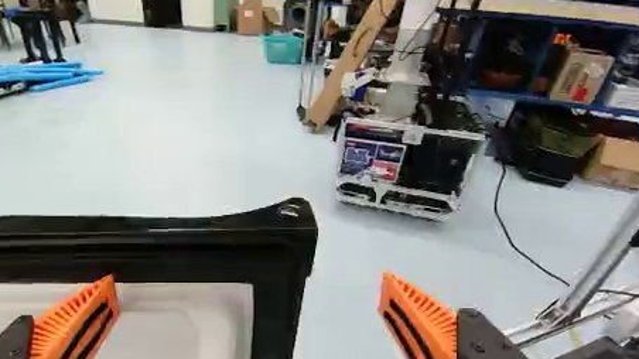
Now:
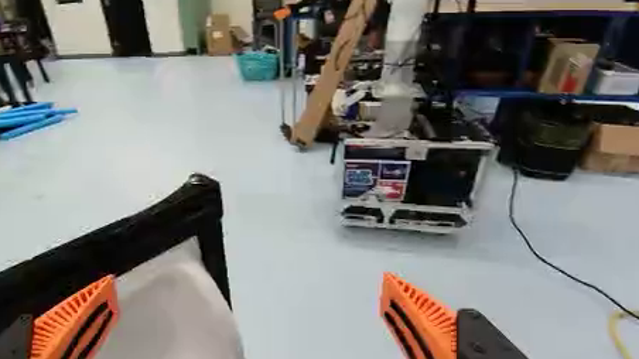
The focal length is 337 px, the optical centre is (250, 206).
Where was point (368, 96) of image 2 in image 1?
[375, 81]
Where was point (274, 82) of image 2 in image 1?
[297, 65]
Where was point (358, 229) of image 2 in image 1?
[351, 206]
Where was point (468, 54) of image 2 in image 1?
[486, 54]
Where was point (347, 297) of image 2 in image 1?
[329, 261]
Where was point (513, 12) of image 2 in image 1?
[533, 15]
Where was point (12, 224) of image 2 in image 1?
[35, 166]
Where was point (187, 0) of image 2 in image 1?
out of view
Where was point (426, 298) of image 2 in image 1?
on the gripper
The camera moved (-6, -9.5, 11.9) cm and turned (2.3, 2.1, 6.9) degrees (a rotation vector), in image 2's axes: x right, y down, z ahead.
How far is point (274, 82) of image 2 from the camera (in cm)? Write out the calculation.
In image 1: (297, 65)
Lens distortion: small
Corrected for the turn = (297, 65) rotated by (-2.3, -2.1, -6.9) degrees = (268, 77)
Shift in x = 268 - 274 = -6 px, too small to triangulate
Depth by eye ~ 411.7 cm
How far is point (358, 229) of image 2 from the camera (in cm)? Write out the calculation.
In image 1: (351, 206)
Lens distortion: small
Corrected for the turn = (351, 206) rotated by (-2.3, -2.1, -6.9) degrees = (338, 208)
Shift in y = 208 - 229 = -21 px
Pixels from centre = 208 - 206 = 2 px
Depth = (focal length * move down - pixels from centre * move ahead) / shift = (337 * (-9.5) - 2 * 11.9) / (-21) = (-3201.5 - 23.8) / (-21) = -3225.3 / (-21) = 153.6 cm
